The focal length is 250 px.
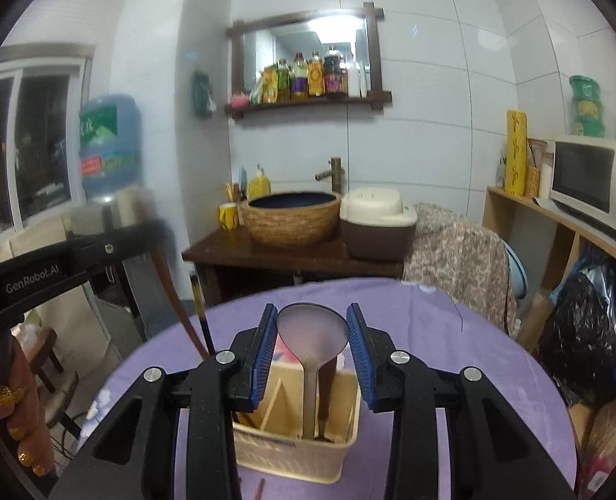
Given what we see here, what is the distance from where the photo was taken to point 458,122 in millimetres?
873

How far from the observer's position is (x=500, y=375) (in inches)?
10.91

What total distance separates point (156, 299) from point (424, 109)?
1449mm

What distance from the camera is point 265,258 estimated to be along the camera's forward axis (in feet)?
2.617

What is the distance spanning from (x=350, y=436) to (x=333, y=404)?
0.060 metres

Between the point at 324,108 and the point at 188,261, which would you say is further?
the point at 324,108

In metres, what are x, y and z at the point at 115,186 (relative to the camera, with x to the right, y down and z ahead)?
(-0.731, -0.237, 0.709)

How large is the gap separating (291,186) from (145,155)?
69.6 cm

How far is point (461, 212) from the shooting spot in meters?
1.028

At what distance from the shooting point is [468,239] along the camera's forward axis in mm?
627

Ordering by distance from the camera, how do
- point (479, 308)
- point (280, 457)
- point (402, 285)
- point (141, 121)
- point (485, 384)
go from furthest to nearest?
1. point (141, 121)
2. point (479, 308)
3. point (402, 285)
4. point (280, 457)
5. point (485, 384)

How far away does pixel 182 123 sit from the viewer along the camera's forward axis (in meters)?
0.783

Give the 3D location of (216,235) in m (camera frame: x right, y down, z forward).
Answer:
(-0.400, -0.063, 1.037)

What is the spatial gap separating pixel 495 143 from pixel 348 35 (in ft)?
2.814

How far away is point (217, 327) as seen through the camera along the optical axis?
0.462 meters

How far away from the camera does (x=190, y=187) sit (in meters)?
0.900

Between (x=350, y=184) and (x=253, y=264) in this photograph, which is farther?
(x=350, y=184)

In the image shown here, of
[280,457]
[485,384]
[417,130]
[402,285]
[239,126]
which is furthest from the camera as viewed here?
[239,126]

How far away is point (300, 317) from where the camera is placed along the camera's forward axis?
0.417ft

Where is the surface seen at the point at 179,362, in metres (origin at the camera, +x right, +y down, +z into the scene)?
(-0.229, 0.201, 0.369)

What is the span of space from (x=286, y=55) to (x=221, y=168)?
2.131ft

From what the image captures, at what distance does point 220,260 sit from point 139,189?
39.6 cm

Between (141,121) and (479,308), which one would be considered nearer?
(479,308)
